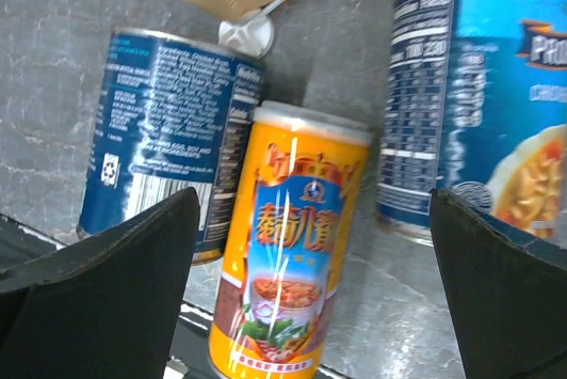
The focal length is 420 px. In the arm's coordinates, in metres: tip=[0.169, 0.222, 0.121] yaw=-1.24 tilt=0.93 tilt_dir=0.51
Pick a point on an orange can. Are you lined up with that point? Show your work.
Orange can: at (291, 304)
Going straight down, the gripper lands at: (339, 192)
Offset right in the image ≈ -0.023 m
Offset up in the image ≈ -0.055 m
Image right, in the arm's axes = (cos(yaw), sin(yaw)) = (cos(-1.24), sin(-1.24)) = (0.325, -0.946)
Image up, in the arm's axes = (-sin(yaw), cos(yaw)) = (0.946, 0.325)
Move = offset right × image right + offset up × image up = -0.023 × (0.325, -0.946) + (-0.055) × (0.946, 0.325) = (-0.060, 0.004) m
Goal = tip + move = (0.169, 0.222) + (-0.060, 0.004) = (0.109, 0.226) m
Length of the move = √((-0.060)² + 0.004²) = 0.060 m
Lined up (within 0.02 m)? 0.060 ≥ 0.02, so no
